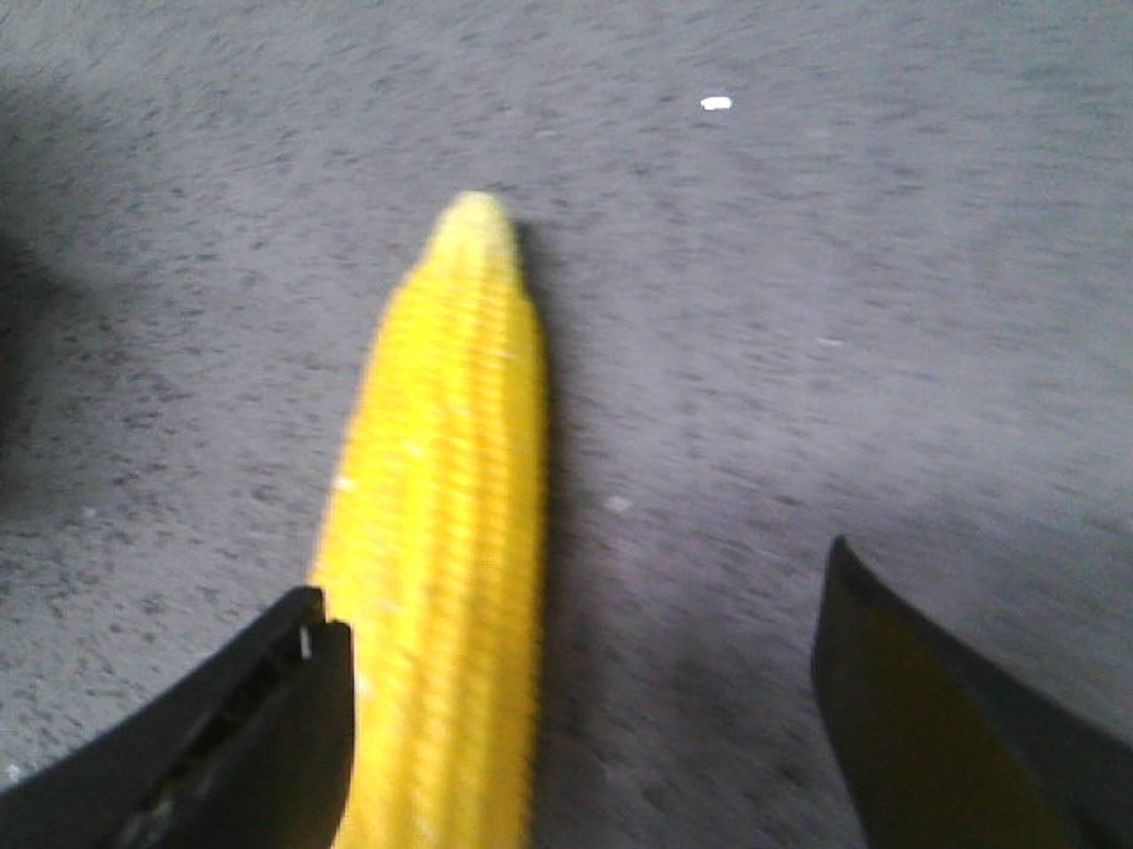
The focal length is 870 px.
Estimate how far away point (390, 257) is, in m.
0.266
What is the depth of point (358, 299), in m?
0.262
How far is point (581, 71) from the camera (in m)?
0.285
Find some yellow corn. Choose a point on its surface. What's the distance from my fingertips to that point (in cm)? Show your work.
Where the fingertips would meet: pixel (583, 643), depth ≈ 11.7 cm
Yellow corn: pixel (427, 558), depth ≈ 18.0 cm
Forward = object depth − fingertip depth = 18.0 − 11.7 = 6.3 cm
Right of the fingertips ≈ -3.1 cm
Down from the fingertips ≈ 0.0 cm
Distance = √(forward² + right² + down²) = √(6.3² + (-3.1)² + 0.0²) = 7.0 cm
